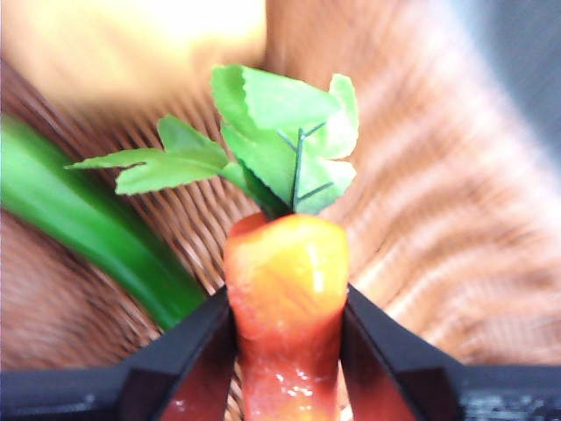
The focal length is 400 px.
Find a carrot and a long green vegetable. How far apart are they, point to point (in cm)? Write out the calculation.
Carrot: at (285, 263), depth ~ 9.5 cm
Long green vegetable: at (59, 199), depth ~ 15.4 cm
Offset in the image plane ~ 8.9 cm
Depth offset = 15.4 - 9.5 = 5.9 cm
Total distance = sqrt(offset in the image plane**2 + depth offset**2) = sqrt(8.9**2 + 5.9**2) = 10.7 cm
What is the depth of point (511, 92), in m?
0.203
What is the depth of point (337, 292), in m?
0.100
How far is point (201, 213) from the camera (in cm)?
18.5
